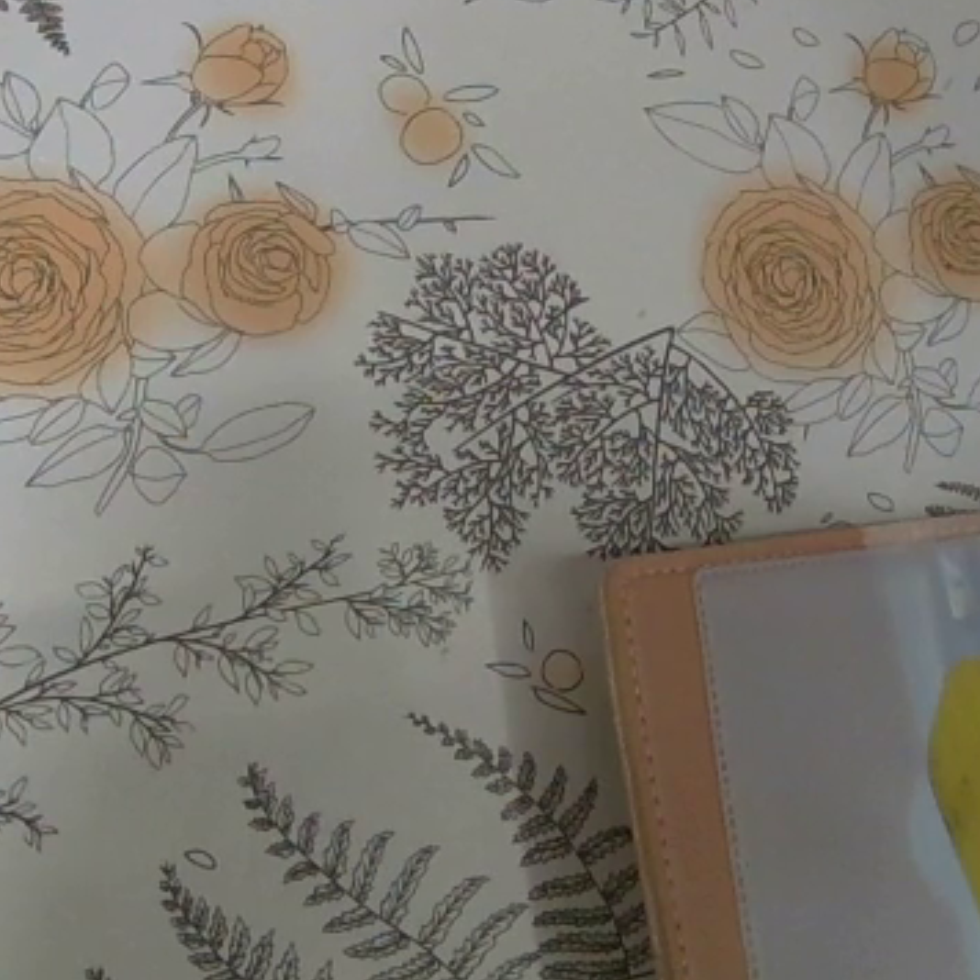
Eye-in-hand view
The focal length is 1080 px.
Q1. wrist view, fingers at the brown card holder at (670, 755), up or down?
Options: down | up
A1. down

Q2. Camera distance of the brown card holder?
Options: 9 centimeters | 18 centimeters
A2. 18 centimeters

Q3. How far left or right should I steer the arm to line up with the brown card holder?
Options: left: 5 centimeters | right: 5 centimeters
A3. right: 5 centimeters

